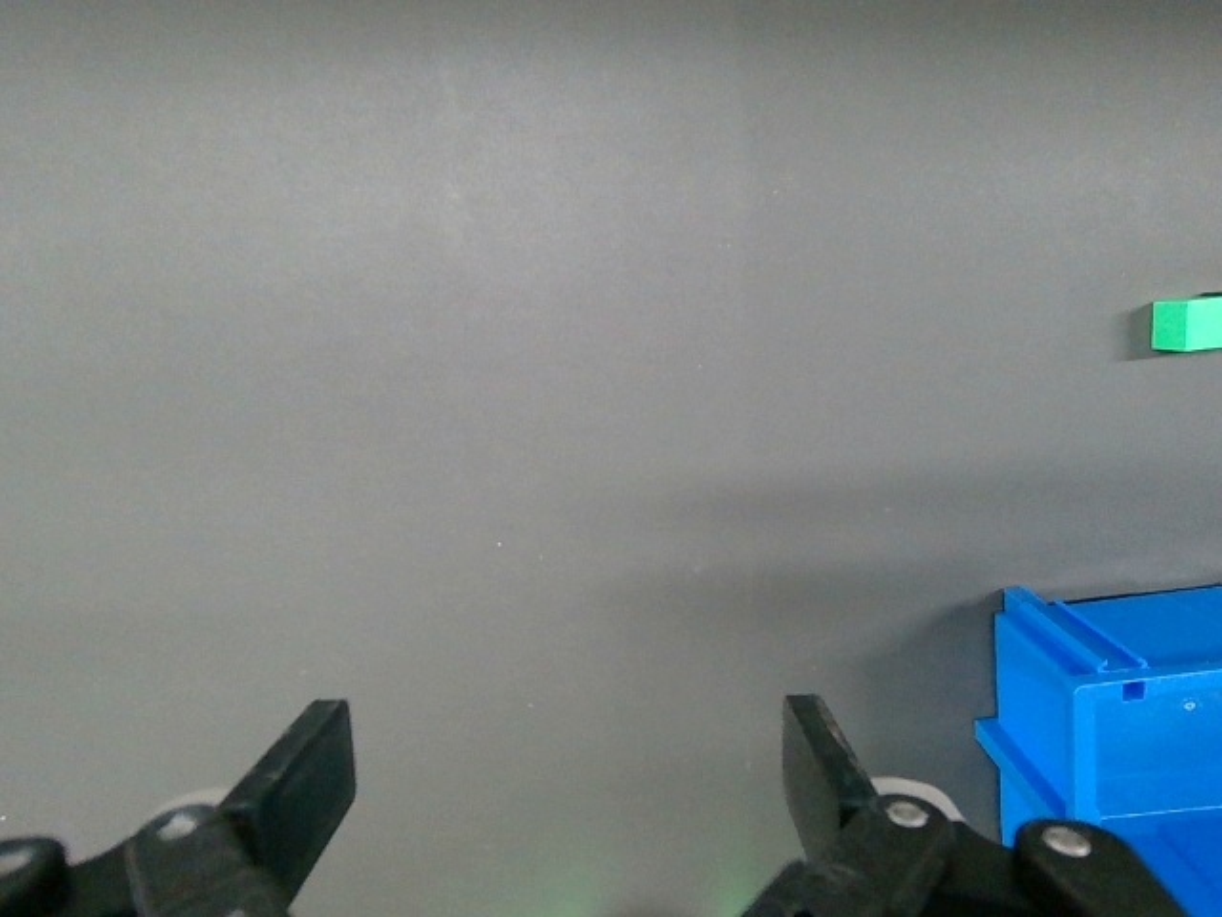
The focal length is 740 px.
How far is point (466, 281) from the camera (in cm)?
55.0
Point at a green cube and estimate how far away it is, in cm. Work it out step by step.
Position in the image: (1186, 325)
Endpoints: (1186, 300), (1186, 350)
Size in pixels = 350 − 300 = 50 px
Actual size ≈ 3.5 cm
Depth = focal length × actual size / size in pixels = 740 × 3.5 / 50 = 51.8 cm
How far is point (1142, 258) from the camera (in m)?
0.536
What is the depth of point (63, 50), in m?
0.522
